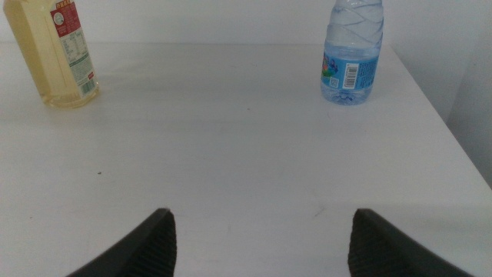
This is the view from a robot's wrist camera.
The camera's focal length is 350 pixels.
Is the gripper more to the left than the bottle near 43,19 is?

No.

So how far away from us is the bottle near 43,19 in this picture? Use inches.

14.8 in.

